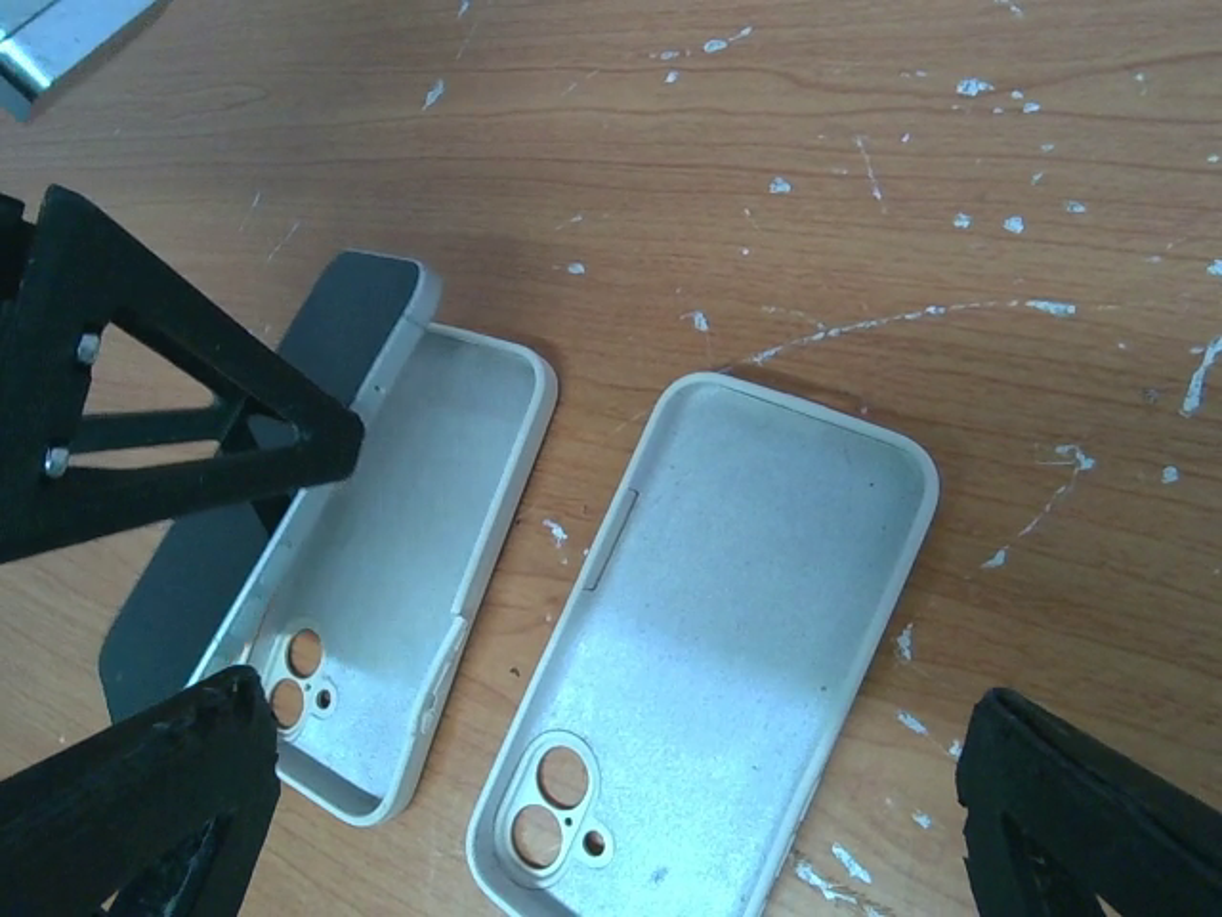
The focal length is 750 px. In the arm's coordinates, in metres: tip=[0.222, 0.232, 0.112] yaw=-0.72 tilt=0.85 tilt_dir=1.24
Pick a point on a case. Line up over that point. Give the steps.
Case: pixel (697, 679)
Spot straight below the gripper: (786, 690)
Gap right in the picture ≈ -0.023 m
Gap up in the picture ≈ 0.002 m
Picture right, in the arm's axes = (cos(yaw), sin(yaw)) = (cos(-0.72), sin(-0.72)) = (0.752, -0.659)
Picture up, in the arm's axes = (-sin(yaw), cos(yaw)) = (0.659, 0.752)
Move = gap right × picture right + gap up × picture up = -0.023 × (0.752, -0.659) + 0.002 × (0.659, 0.752) = (-0.016, 0.017) m
Goal = tip + move = (0.222, 0.232) + (-0.016, 0.017) = (0.206, 0.249) m
Distance to move = √((-0.016)² + 0.017²) = 0.023 m
Lined up already (within 0.02 m)? 0.023 ≥ 0.02, so no
